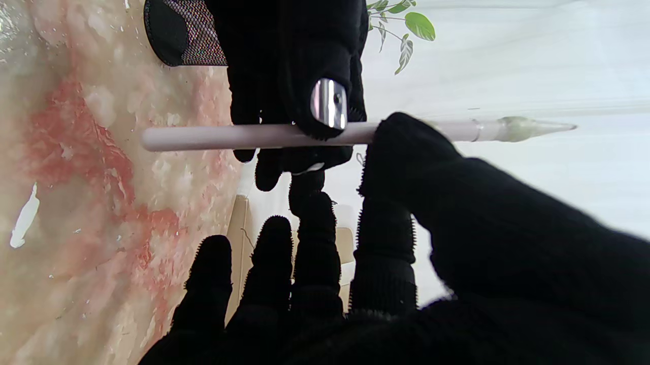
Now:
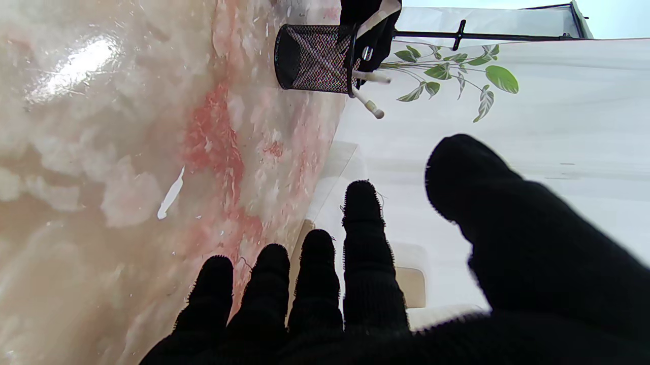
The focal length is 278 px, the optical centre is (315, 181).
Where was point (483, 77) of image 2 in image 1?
[402, 26]
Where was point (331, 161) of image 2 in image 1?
hidden
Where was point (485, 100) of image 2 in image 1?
[405, 50]
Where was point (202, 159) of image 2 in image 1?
[63, 169]
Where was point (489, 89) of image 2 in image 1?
[409, 38]
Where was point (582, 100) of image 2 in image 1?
[492, 44]
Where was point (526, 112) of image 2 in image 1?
[443, 61]
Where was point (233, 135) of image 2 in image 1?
[105, 132]
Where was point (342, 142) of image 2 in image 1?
hidden
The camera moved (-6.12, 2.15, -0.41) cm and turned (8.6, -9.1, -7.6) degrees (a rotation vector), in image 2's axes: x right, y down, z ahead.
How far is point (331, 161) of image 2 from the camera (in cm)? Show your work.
Match in image 1: hidden, so can't triangulate
Estimated depth ≈ 70.6 cm
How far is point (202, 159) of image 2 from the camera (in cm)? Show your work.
Match in image 1: (63, 169)
Lens distortion: small
With the camera's turn undone = (63, 169) rotated by (-8.6, 9.1, 7.6) degrees = (135, 183)
Shift in x = 135 - 202 = -67 px
Pixels from centre = 135 - 315 = -180 px
Depth = (focal length · move right - pixels from centre · move ahead) / shift = (278 · (-6.12) - (-180) · (-0.41)) / (-67) = (-1701.36 - 73.8) / (-67) = -1775.16 / (-67) = 26.5 cm
